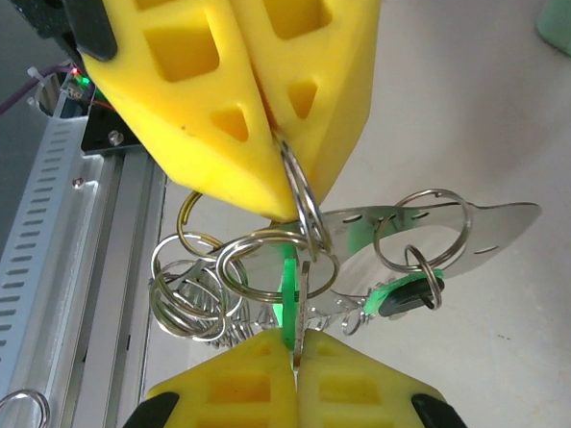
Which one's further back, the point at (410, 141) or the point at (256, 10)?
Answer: The point at (410, 141).
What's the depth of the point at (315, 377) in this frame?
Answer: 6.9 cm.
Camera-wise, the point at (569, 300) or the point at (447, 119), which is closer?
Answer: The point at (569, 300).
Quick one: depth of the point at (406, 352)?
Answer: 22.8 cm.
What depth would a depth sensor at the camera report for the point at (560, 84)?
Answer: 31.4 cm.
